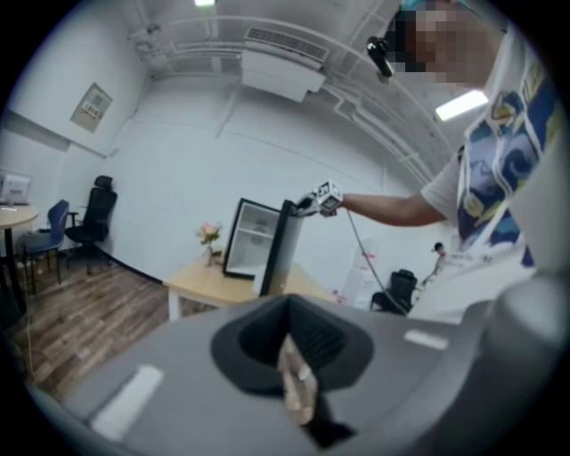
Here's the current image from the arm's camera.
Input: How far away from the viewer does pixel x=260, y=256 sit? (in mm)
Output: 954
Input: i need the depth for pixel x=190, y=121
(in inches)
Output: 50.5
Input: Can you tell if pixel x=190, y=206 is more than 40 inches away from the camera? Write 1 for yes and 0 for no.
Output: 1
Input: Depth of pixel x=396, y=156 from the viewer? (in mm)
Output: 1728
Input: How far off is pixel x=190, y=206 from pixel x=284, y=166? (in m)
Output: 1.245
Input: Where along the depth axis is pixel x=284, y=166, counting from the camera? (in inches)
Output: 63.5
